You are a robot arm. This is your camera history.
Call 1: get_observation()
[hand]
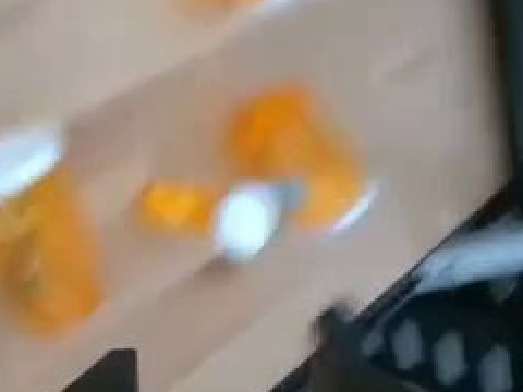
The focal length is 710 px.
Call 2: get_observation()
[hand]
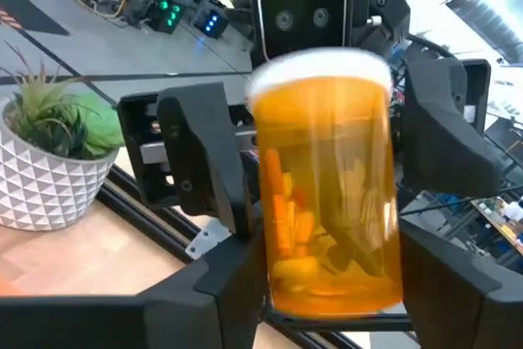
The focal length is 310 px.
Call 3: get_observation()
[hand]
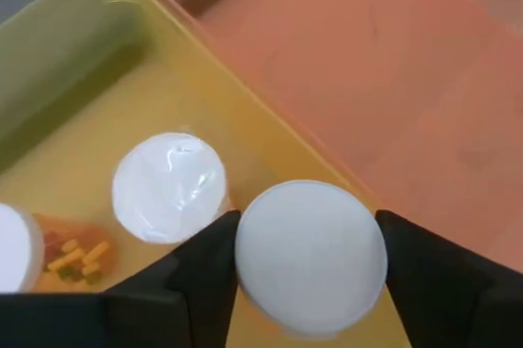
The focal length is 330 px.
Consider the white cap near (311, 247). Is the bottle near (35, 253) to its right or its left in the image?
left
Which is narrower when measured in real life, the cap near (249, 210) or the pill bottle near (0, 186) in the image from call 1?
the cap
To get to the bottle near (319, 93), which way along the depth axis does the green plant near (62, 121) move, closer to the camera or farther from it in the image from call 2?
closer
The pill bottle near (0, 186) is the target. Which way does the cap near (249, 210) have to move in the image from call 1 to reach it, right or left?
left
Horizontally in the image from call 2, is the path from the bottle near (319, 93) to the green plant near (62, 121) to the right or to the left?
left
